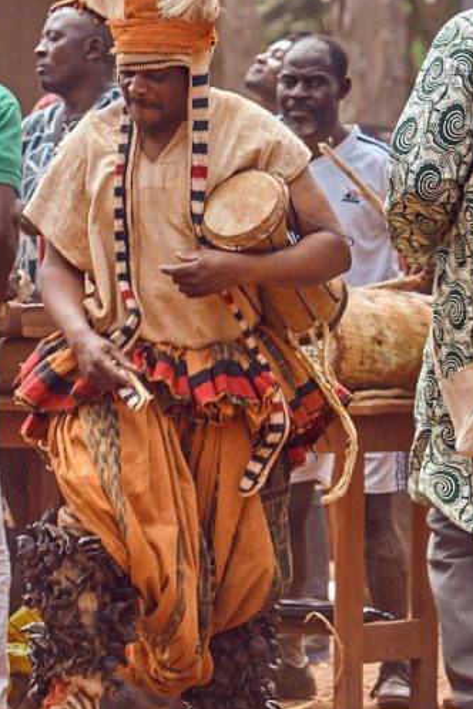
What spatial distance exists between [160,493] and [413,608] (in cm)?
474

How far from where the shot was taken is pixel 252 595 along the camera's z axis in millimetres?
10592

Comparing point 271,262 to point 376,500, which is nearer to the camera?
point 271,262

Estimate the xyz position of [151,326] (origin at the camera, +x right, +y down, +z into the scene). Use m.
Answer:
(-0.22, -0.07, 10.51)

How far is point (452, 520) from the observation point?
34.0ft

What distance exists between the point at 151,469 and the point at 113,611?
0.38 metres

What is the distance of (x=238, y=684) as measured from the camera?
1090cm

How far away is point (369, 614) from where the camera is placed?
49.0ft

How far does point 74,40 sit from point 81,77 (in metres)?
0.15

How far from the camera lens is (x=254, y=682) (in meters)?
10.9

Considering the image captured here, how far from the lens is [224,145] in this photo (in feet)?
34.7

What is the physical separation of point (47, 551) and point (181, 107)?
4.12ft

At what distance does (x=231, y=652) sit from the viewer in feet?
35.7

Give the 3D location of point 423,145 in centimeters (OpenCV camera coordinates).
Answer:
(48, -53, 1028)

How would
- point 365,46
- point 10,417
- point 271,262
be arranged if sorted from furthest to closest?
1. point 365,46
2. point 10,417
3. point 271,262

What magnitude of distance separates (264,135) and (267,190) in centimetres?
33

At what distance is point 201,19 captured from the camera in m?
10.5

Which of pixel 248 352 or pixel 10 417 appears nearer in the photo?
pixel 248 352

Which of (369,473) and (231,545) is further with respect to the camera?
(369,473)

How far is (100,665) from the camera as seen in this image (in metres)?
10.1

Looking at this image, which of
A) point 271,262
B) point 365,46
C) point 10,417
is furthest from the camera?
point 365,46

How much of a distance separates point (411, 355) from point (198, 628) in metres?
4.06

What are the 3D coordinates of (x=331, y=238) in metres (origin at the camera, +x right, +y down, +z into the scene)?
(0.25, -0.30, 10.55)
